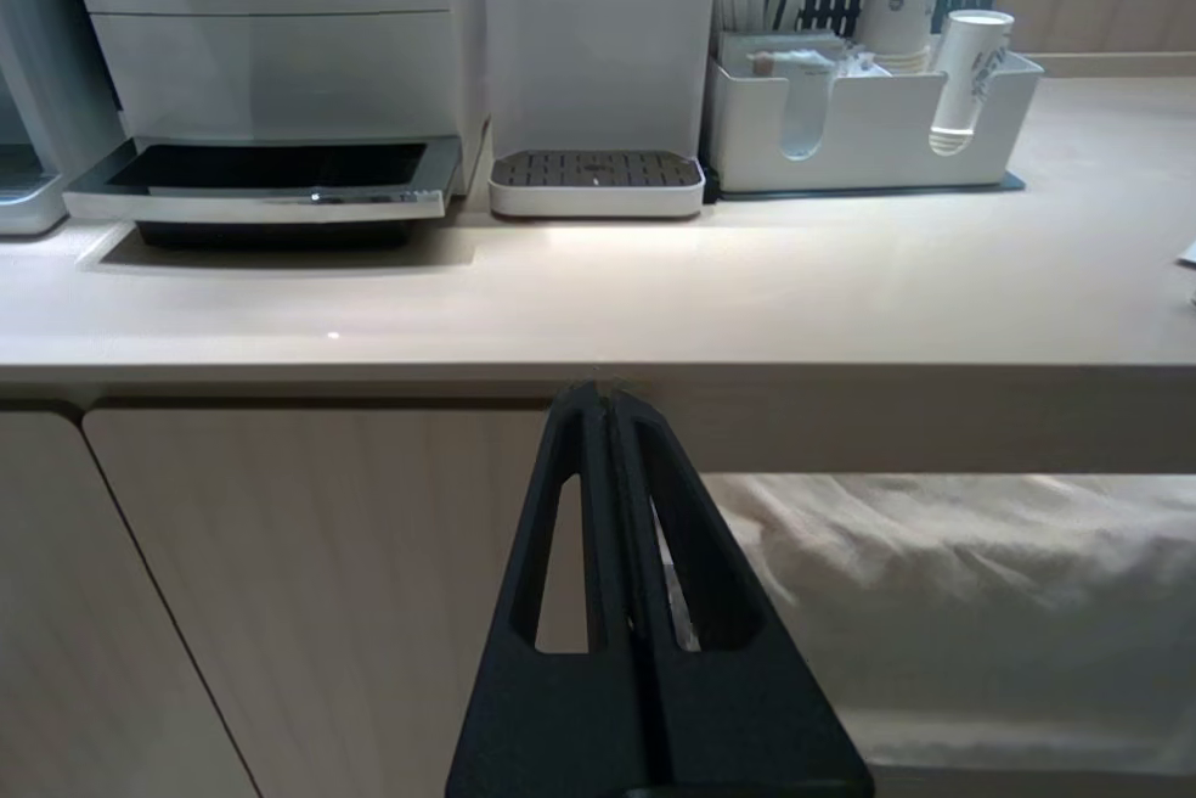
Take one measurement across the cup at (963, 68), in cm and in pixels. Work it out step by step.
Physical span ~ 4.9 cm
Endpoints: (934, 61), (991, 76)
Apparent span = sqrt((991 - 934)**2 + (76 - 61)**2) = 59 px
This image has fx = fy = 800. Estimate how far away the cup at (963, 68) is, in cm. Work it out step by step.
Distance from the camera = focal length * physical span / apparent span = 800 * 4.9 / 59 = 66.4 cm
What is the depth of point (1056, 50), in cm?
101.5
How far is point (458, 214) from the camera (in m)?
0.70
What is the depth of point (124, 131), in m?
0.74
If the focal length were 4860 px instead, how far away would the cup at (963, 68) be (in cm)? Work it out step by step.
Distance from the camera = focal length * physical span / apparent span = 4860 * 4.9 / 59 = 403.6 cm
